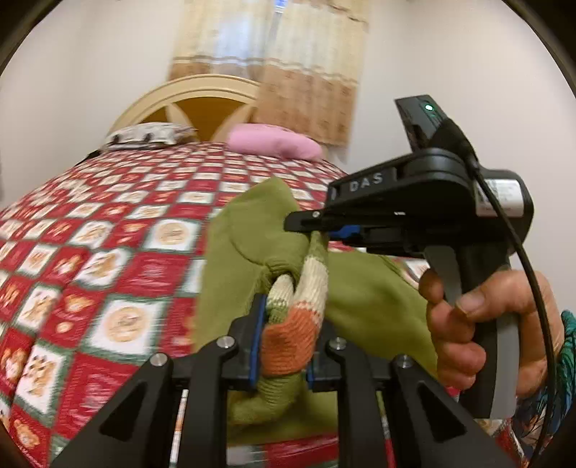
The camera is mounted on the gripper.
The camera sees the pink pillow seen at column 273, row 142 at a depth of 112.1 cm.
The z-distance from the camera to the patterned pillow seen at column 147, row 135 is 108.0 cm.
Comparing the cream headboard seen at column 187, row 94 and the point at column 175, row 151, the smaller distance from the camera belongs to the point at column 175, row 151.
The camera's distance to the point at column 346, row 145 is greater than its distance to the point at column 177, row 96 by 47.5 cm.
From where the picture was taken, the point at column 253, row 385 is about 6.3 cm away.
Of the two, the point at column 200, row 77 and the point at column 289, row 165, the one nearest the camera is the point at column 289, row 165.
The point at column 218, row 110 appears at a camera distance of 137.8 cm.
